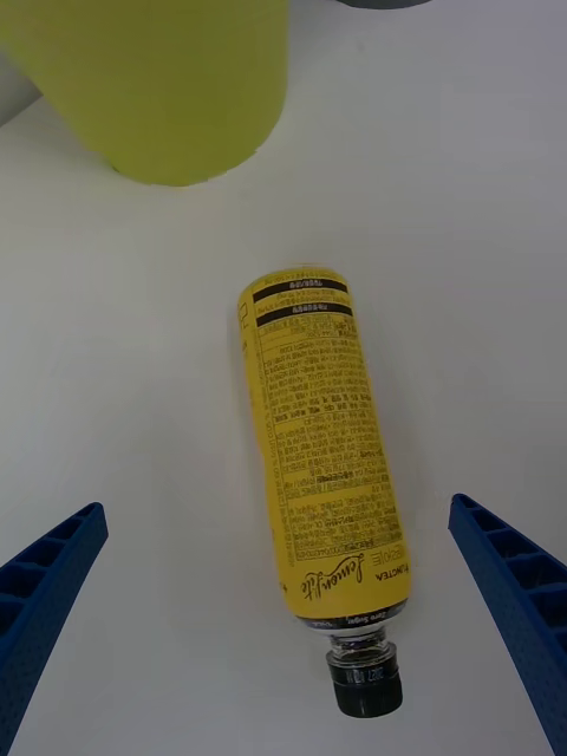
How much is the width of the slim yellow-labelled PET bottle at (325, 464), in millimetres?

The physical width of the slim yellow-labelled PET bottle at (325, 464) comes out to 60 mm.

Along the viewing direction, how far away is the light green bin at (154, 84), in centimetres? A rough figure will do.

The range from the camera to the light green bin at (154, 84) is 24 cm.

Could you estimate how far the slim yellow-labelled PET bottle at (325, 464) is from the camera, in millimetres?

From the viewpoint of this photo, the slim yellow-labelled PET bottle at (325, 464) is 206 mm away.

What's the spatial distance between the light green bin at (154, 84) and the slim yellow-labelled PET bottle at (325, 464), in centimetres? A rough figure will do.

The distance separating the light green bin at (154, 84) and the slim yellow-labelled PET bottle at (325, 464) is roughly 22 cm.

